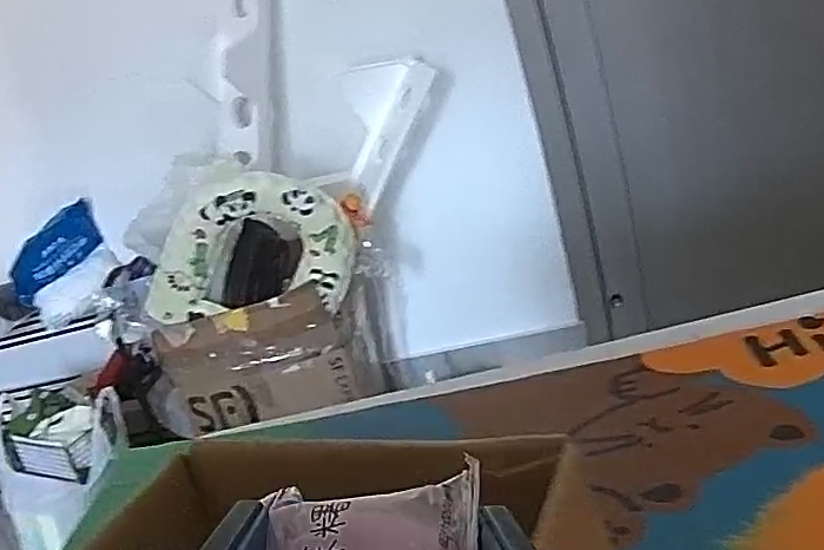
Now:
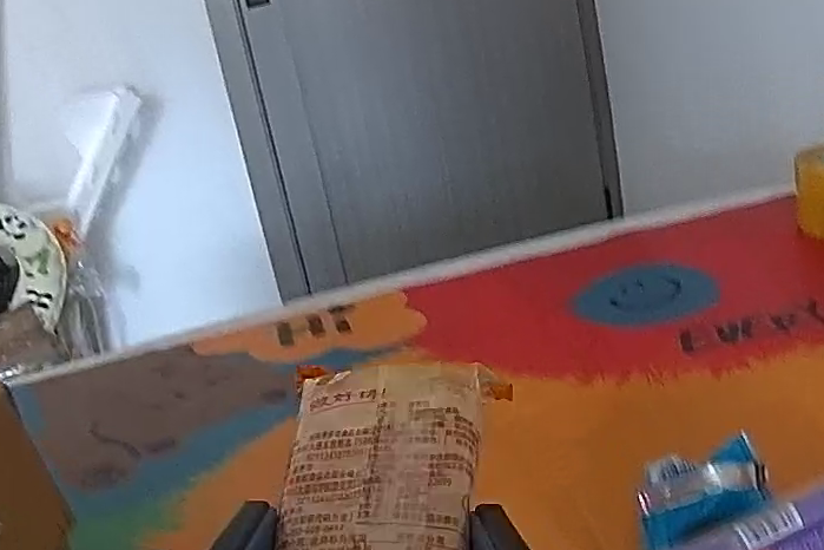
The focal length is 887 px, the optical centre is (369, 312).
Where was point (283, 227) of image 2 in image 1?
[578, 209]
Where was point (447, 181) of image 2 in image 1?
[746, 166]
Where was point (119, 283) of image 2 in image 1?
[403, 263]
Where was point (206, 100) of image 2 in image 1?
[499, 74]
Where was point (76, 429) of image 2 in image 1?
hidden
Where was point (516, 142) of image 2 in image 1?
[815, 128]
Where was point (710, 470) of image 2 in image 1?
out of view
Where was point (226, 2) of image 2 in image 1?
out of view
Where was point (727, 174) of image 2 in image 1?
out of view
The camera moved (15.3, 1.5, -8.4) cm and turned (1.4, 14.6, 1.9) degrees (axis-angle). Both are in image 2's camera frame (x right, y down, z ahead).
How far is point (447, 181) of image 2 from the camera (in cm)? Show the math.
In image 1: (746, 166)
Lens distortion: too large to triangulate
Estimated depth ≈ 204.4 cm
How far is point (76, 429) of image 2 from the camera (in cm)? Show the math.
In image 1: hidden, so can't triangulate
Estimated depth ≈ 52.8 cm
